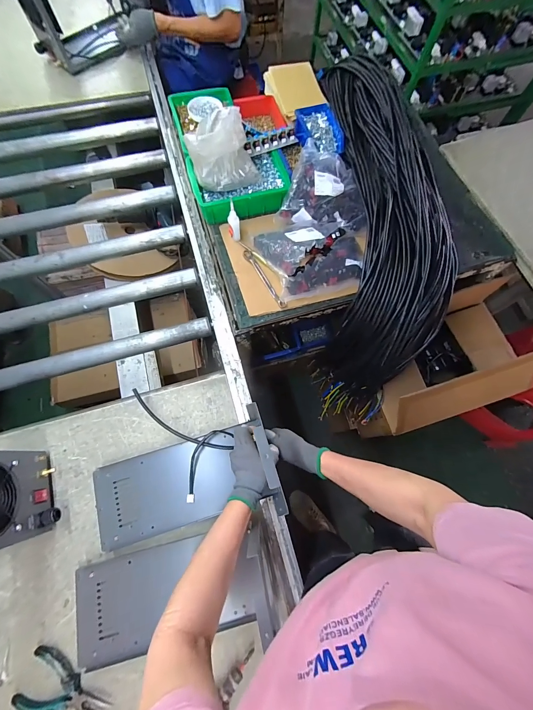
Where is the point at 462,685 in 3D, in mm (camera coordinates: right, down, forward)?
(113, 190, 168)

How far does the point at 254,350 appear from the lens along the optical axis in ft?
3.639

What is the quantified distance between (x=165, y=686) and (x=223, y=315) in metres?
0.616

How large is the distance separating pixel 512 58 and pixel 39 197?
98.01 inches

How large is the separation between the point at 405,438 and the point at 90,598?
1095 mm

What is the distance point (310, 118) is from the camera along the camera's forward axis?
901 millimetres

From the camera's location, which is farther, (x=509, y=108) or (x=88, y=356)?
(x=509, y=108)

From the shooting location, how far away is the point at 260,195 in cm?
77.6

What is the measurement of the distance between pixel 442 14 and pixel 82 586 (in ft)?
5.904

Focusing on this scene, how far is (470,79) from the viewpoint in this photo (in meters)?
1.230

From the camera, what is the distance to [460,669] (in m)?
0.173

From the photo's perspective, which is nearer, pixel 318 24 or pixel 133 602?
pixel 133 602

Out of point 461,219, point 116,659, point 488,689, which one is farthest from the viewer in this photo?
point 461,219

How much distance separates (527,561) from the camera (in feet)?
0.652

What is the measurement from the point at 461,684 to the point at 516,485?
1.477 meters

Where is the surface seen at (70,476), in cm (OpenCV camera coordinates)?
(-40.6, 25.2, 60.6)

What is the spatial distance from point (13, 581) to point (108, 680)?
0.251 m

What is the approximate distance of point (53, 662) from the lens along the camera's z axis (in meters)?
0.506

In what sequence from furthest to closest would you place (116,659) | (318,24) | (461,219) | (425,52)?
(318,24) → (425,52) → (461,219) → (116,659)

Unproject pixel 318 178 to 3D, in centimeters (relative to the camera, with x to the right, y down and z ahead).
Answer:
(13.5, -46.1, 76.7)

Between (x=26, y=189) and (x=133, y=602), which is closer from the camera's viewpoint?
(x=133, y=602)

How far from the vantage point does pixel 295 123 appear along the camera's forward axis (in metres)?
0.921

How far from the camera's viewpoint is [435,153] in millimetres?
952
